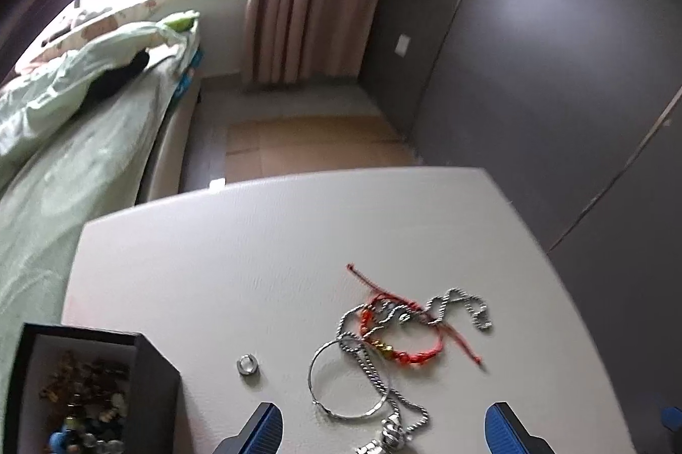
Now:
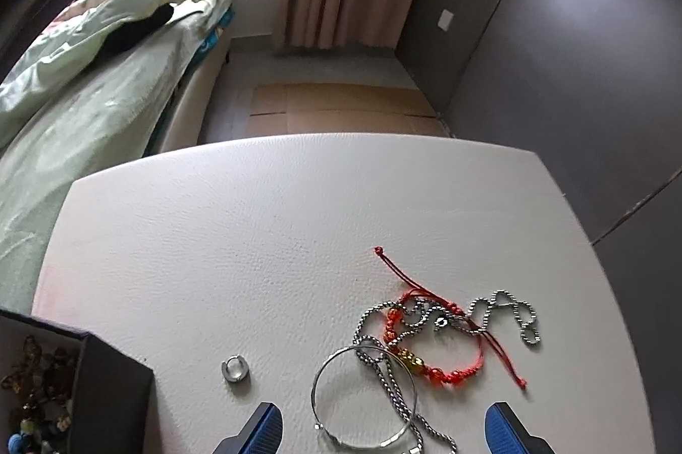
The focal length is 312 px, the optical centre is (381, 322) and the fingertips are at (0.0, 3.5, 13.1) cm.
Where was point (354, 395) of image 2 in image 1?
[340, 377]
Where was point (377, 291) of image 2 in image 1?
[353, 298]
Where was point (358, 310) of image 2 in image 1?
[339, 314]
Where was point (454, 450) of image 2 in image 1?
[426, 416]
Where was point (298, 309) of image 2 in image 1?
[292, 316]
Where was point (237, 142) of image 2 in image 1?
[224, 186]
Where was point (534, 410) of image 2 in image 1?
[492, 382]
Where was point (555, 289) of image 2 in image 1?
[507, 284]
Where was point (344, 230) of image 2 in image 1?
[323, 253]
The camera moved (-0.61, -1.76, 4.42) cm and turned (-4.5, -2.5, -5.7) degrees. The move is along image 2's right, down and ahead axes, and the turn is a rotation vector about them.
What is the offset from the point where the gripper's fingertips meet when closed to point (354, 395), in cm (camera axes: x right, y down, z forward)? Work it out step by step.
Match in image 1: (340, 377)
Lens distortion: small
With the camera's turn undone = (340, 377) rotated by (4.5, 2.5, 5.7) degrees = (350, 348)
Shift in y = 348 - 395 = -47 px
Pixels from centre = 348 - 322 = 26 px
Depth = (focal length * move down - pixels from centre * move ahead) / shift = (312 * (-1.76) - 26 * 4.42) / (-47) = (-549.12 - 114.92) / (-47) = -664.04 / (-47) = 14.1 cm
Right of the camera = (x - centre x) * depth / focal length = (354 - 381) * 14.1 / 312 = -1.2 cm
Down from the camera = (y - centre y) * depth / focal length = (395 - 322) * 14.1 / 312 = 3.3 cm
Offset = (right, down, depth) - fingertips = (-1.2, 3.3, 14.1) - (0.0, 3.5, 13.1) = (-1.2, -0.2, 1.0) cm
Would the fingertips close on that exact spot? maybe
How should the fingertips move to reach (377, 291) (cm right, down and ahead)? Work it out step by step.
Match in image 1: (353, 298)
Lens distortion: small
With the camera's turn undone = (353, 298) rotated by (4.5, 2.5, 5.7) degrees = (370, 271)
Shift in y = 271 - 291 = -20 px
Pixels from centre = 271 - 322 = -51 px
Depth = (focal length * move down - pixels from centre * move ahead) / shift = (312 * (-1.76) - (-51) * 4.42) / (-20) = (-549.12 - (-225.42)) / (-20) = -323.7 / (-20) = 16.2 cm
Right of the camera = (x - centre x) * depth / focal length = (377 - 381) * 16.2 / 312 = -0.2 cm
Down from the camera = (y - centre y) * depth / focal length = (291 - 322) * 16.2 / 312 = -1.6 cm
Offset = (right, down, depth) - fingertips = (-0.2, -1.6, 16.2) - (0.0, 3.5, 13.1) = (-0.2, -5.1, 3.1) cm
Would the fingertips close on that exact spot? no
